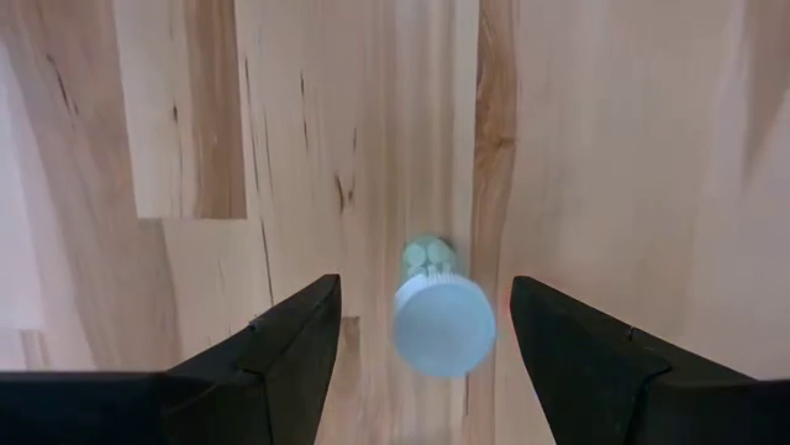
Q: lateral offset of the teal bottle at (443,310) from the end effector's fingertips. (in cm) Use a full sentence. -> To line the gripper up with the teal bottle at (443,310), it needs to move 0.2 cm right.
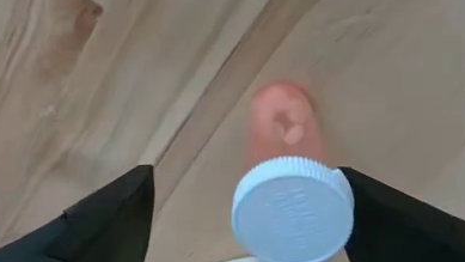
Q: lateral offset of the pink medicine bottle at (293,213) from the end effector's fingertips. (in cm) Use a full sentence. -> To line the gripper up with the pink medicine bottle at (293,213), it needs to move 0.6 cm right.
